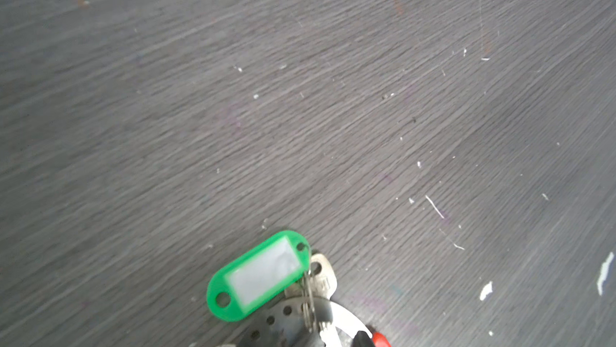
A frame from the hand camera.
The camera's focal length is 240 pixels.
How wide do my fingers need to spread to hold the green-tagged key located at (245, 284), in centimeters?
2 centimeters.
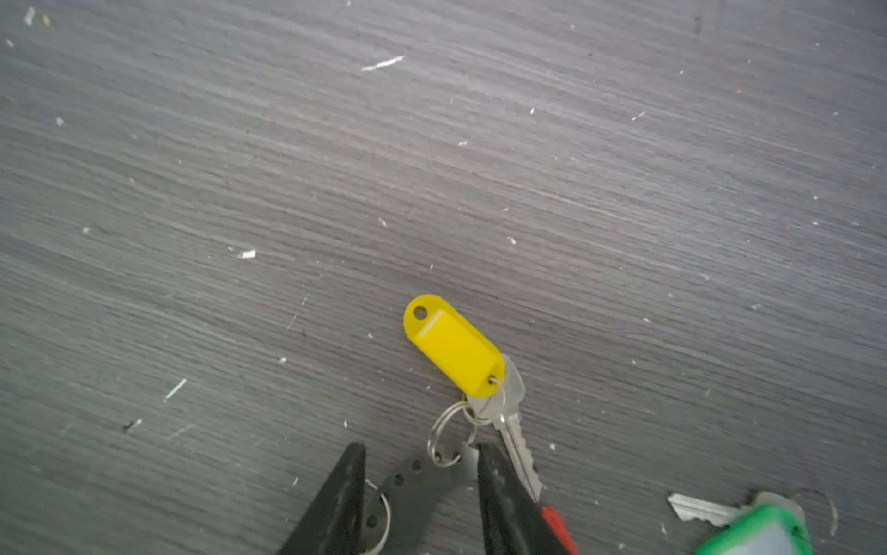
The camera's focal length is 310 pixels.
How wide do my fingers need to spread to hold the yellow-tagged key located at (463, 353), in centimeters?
2 centimeters.
